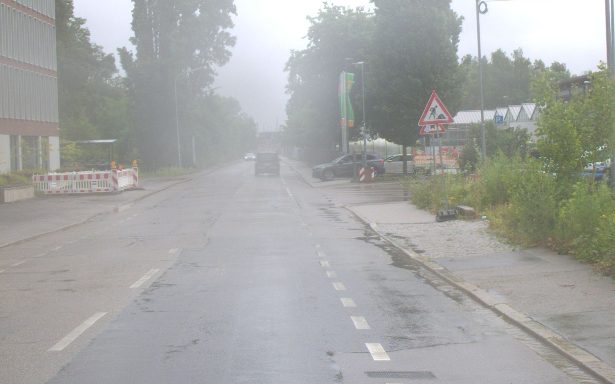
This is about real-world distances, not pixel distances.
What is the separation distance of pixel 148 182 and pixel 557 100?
1930 inches

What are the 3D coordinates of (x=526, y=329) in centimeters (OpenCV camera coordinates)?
(209, 131, 1282)

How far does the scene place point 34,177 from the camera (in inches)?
2637

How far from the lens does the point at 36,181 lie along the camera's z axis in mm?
66846

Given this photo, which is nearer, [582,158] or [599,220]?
[599,220]

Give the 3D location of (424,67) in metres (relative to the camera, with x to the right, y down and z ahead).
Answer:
(6.27, -6.61, 71.55)

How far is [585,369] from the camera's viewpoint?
10.1m

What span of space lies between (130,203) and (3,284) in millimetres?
45281

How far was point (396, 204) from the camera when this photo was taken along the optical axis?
42931mm

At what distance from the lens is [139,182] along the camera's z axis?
68.4 meters

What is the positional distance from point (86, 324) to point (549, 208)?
33.8ft

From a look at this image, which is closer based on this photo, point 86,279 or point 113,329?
point 113,329

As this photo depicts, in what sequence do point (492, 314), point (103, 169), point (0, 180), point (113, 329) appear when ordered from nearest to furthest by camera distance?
point (113, 329) → point (492, 314) → point (0, 180) → point (103, 169)

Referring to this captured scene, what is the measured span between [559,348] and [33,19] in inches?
2781

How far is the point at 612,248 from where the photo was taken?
17813 mm

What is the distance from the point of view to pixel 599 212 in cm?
1911

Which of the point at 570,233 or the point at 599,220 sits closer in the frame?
the point at 599,220

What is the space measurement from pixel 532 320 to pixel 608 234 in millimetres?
5488

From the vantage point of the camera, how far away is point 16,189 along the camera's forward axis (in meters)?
56.2

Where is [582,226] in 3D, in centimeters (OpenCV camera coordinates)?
(416, 51, 2029)

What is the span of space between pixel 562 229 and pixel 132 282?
656cm

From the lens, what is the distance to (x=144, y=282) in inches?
706

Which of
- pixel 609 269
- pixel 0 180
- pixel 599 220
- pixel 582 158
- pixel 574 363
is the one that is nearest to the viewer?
pixel 574 363
